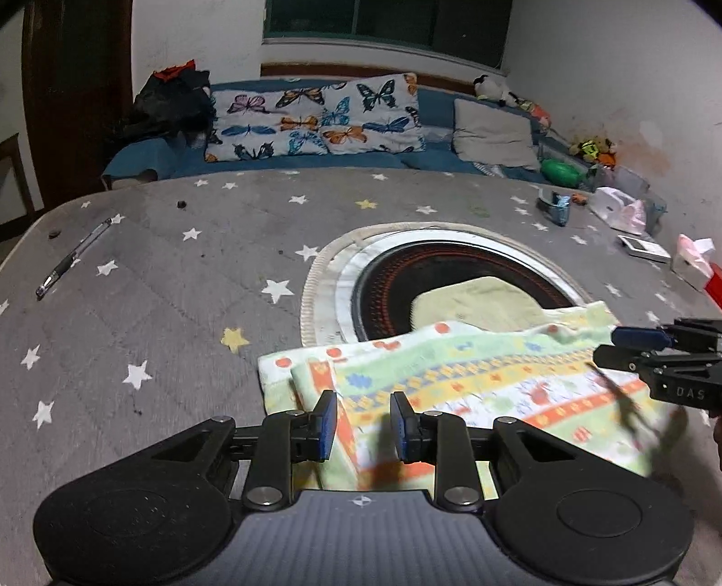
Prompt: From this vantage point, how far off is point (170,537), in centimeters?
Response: 3.9 centimeters

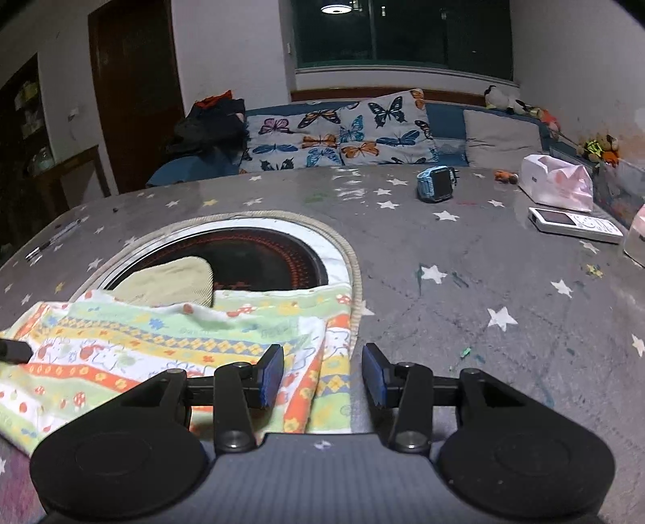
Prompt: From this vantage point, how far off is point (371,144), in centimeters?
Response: 163.7 centimeters

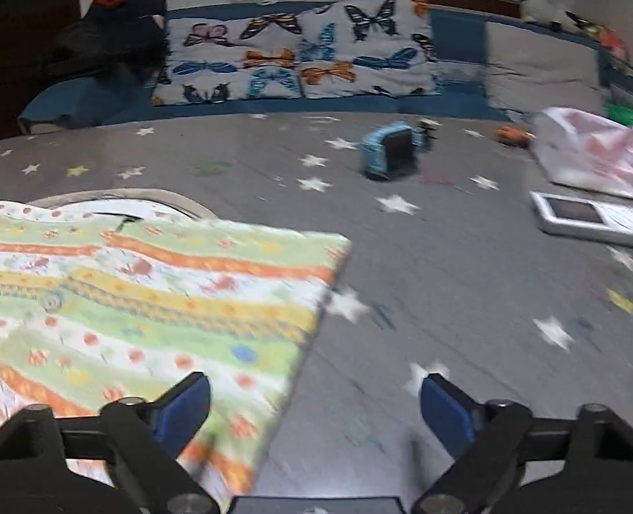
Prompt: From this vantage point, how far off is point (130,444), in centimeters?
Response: 7.2 centimeters

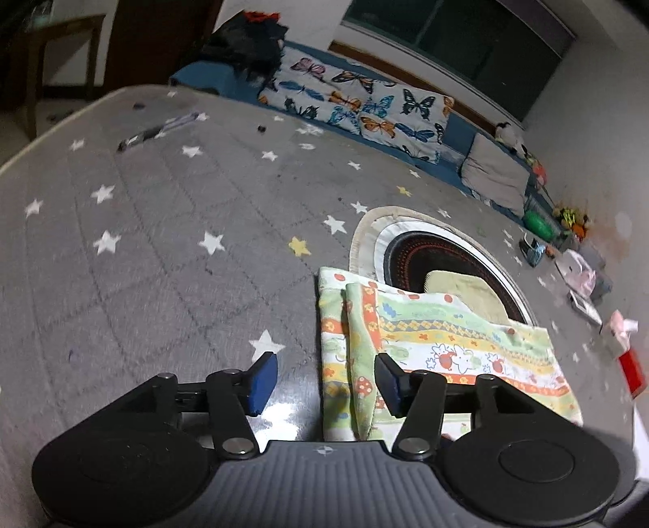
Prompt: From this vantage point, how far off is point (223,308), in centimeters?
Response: 20.0 centimeters

